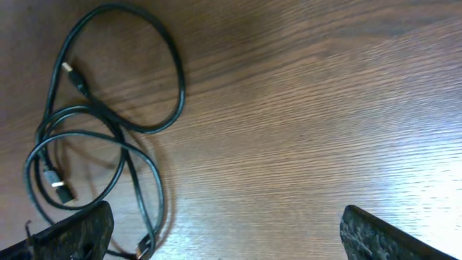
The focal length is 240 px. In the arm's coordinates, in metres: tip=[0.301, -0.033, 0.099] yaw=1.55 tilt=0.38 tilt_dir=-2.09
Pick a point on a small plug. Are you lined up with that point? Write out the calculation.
Small plug: at (77, 80)
Spot straight below the gripper: (273, 141)
Error right in the picture ~ -0.205 m
Error up in the picture ~ 0.048 m
Picture right, in the arm's axes = (cos(yaw), sin(yaw)) = (cos(1.55), sin(1.55)) = (0.021, 1.000)
Picture up, in the arm's axes = (-sin(yaw), cos(yaw)) = (-1.000, 0.021)
Move = error right * picture right + error up * picture up = -0.205 * (0.021, 1.000) + 0.048 * (-1.000, 0.021) = (-0.052, -0.204) m
Goal = tip + move = (0.301, -0.033) + (-0.052, -0.204) = (0.249, -0.237) m
Length of the move = sqrt((-0.052)**2 + (-0.204)**2) = 0.211 m
Lined up (within 0.02 m)? 0.211 >= 0.02, so no
